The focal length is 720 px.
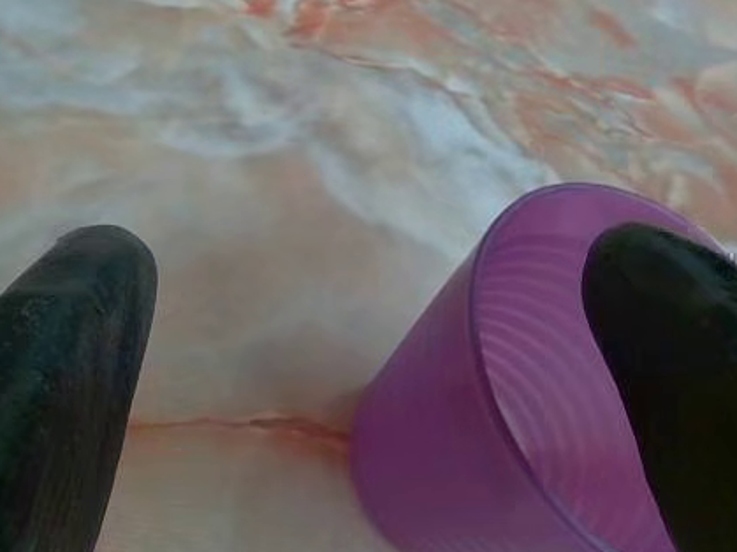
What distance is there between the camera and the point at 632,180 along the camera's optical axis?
28.5 centimetres

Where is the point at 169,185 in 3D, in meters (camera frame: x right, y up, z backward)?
(-0.058, 0.027, -0.203)

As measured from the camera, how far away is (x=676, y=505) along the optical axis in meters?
0.082

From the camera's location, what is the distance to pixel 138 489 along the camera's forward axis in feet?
0.537

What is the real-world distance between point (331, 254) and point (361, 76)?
7.7 cm

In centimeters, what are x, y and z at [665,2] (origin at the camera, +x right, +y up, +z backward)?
(15.4, 14.2, -36.6)

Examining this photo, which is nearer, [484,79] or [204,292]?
[204,292]

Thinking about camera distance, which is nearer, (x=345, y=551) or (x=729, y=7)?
(x=345, y=551)

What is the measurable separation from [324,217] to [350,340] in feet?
0.133

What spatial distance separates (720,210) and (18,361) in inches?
11.62

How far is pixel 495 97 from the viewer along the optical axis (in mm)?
276

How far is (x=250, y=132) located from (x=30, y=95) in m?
0.066

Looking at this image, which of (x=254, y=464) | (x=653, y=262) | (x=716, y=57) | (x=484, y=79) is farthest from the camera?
(x=716, y=57)

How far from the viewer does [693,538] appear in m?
0.079

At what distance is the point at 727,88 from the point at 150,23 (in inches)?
10.81

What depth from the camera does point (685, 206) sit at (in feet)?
0.953

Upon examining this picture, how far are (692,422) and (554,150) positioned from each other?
0.688 ft

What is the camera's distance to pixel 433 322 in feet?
0.449

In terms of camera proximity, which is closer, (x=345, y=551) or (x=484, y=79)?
(x=345, y=551)

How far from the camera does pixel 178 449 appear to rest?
17.1 cm

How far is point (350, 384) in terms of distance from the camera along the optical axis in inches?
7.73

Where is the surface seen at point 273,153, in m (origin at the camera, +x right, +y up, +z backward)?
(-0.031, 0.039, -0.222)

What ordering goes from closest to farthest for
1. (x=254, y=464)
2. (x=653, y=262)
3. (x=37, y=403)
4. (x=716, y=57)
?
(x=37, y=403) < (x=653, y=262) < (x=254, y=464) < (x=716, y=57)
